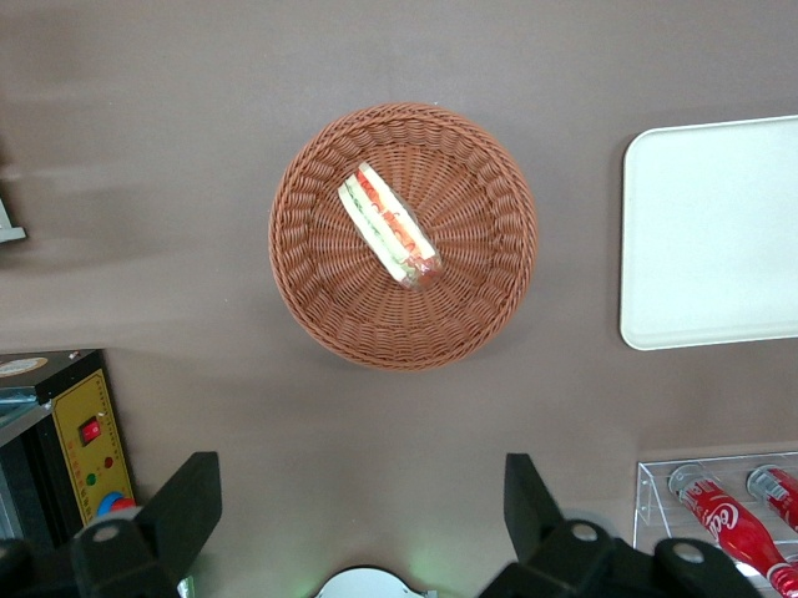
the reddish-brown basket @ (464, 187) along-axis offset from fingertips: 41.3 cm
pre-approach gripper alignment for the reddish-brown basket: right by 8.5 cm, then up by 12.0 cm
